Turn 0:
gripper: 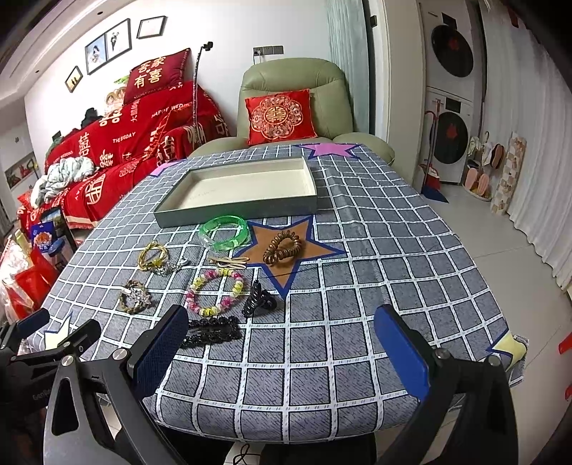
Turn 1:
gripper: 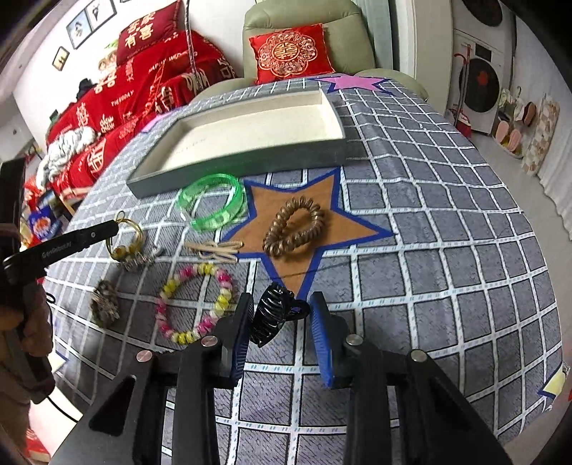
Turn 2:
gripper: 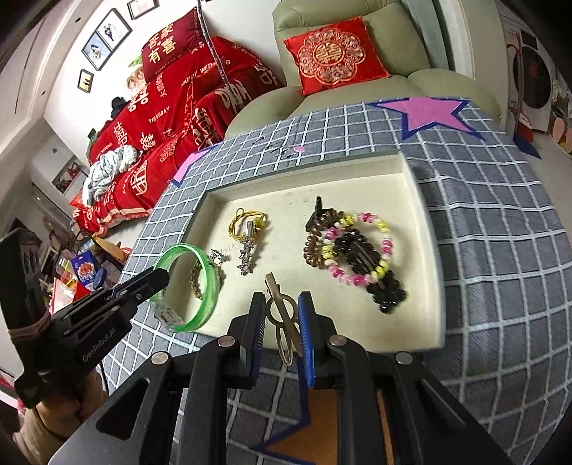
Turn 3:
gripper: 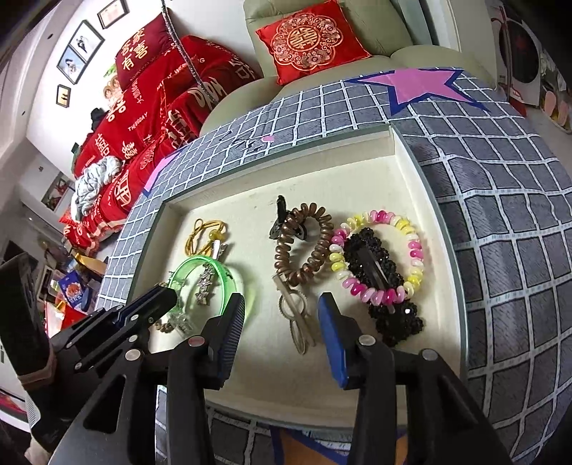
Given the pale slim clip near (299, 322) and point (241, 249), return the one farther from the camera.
Point (241, 249)
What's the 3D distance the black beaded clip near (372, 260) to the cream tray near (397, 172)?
Approx. 3.6 inches
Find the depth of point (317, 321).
Approx. 5.4 inches
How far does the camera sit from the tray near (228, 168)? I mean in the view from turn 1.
Approx. 9.0 inches
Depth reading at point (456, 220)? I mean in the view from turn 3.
Approx. 4.8 inches
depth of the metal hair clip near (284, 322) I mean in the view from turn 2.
Approx. 4.8 inches
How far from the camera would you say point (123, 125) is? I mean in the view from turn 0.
Approx. 54.9 inches
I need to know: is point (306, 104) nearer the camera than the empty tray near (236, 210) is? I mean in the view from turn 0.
Nope
